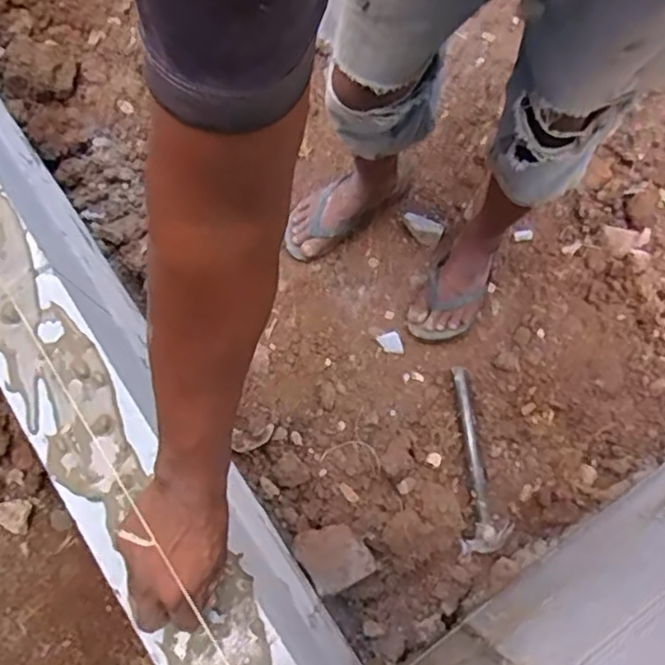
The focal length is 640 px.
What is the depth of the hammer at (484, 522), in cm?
106.5
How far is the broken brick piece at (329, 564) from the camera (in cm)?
103.8
